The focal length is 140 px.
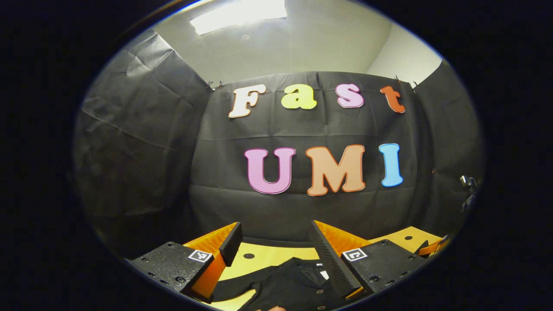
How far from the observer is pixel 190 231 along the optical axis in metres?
0.697

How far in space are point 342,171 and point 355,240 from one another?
616 mm

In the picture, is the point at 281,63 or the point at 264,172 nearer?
the point at 264,172

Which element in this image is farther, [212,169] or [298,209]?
[212,169]

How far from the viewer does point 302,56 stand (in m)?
1.464

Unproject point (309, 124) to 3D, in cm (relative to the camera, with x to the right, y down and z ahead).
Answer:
(19.2, -21.0, 74.4)

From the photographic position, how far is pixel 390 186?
0.540m

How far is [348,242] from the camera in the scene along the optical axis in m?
0.083

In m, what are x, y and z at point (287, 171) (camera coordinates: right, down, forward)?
(0.058, 0.086, 0.705)

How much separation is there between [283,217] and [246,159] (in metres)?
0.424

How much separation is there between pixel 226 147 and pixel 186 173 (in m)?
0.359

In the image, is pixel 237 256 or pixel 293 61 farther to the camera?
pixel 293 61

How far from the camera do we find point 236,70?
1.766m

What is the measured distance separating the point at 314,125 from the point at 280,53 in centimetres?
165.4

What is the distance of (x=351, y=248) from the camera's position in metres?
0.075

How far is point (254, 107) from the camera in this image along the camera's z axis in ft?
2.886

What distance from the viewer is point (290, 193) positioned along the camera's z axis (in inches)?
26.73

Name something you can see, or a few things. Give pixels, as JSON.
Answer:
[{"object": "bright light panel", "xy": [237, 14]}]
